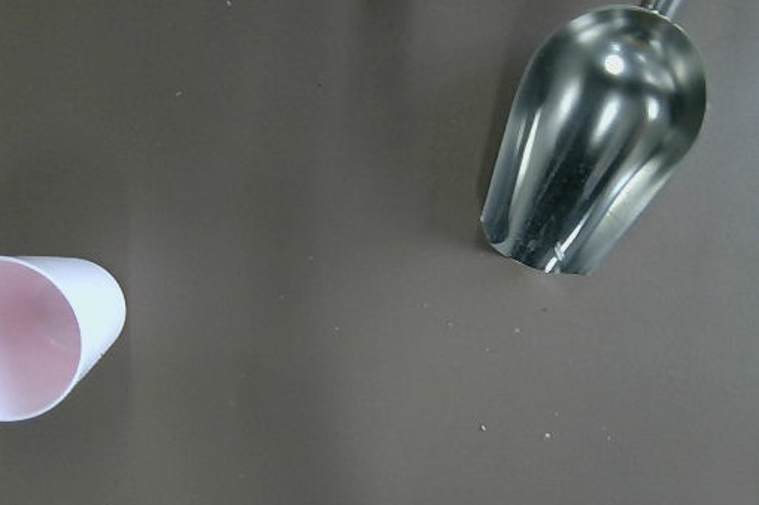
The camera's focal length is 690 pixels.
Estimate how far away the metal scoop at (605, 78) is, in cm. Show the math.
True size ≈ 9.4 cm
Endpoints: (534, 55), (705, 112)
Size in pixels = √((705 − 534)² + (112 − 55)²) = 180 px
Distance = focal length × true size / size in pixels = 690 × 9.4 / 180 = 36.0 cm
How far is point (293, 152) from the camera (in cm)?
38.9
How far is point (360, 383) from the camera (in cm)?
40.9
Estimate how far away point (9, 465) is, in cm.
40.4
